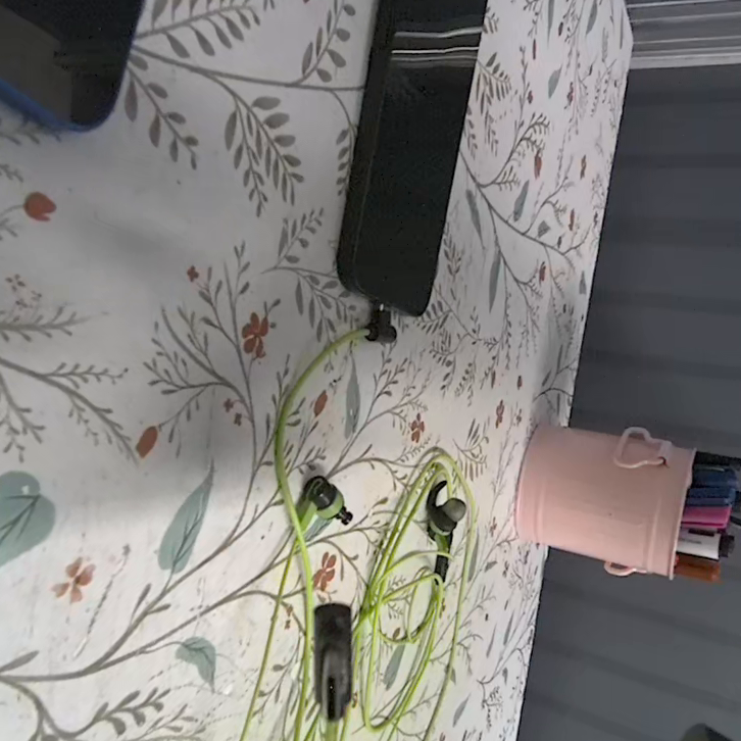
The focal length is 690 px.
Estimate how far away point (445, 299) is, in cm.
34.7
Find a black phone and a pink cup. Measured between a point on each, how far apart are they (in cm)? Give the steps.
Black phone: at (416, 67), depth ≈ 26.3 cm
Pink cup: at (600, 488), depth ≈ 49.3 cm
Difference in the image plane ≈ 22.0 cm
Depth difference = 49.3 - 26.3 = 23.0 cm
Distance = sqrt(difference in the image plane^2 + depth difference^2) = sqrt(22.0^2 + 23.0^2) = 31.8 cm
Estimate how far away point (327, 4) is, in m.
0.22
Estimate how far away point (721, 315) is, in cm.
63.9
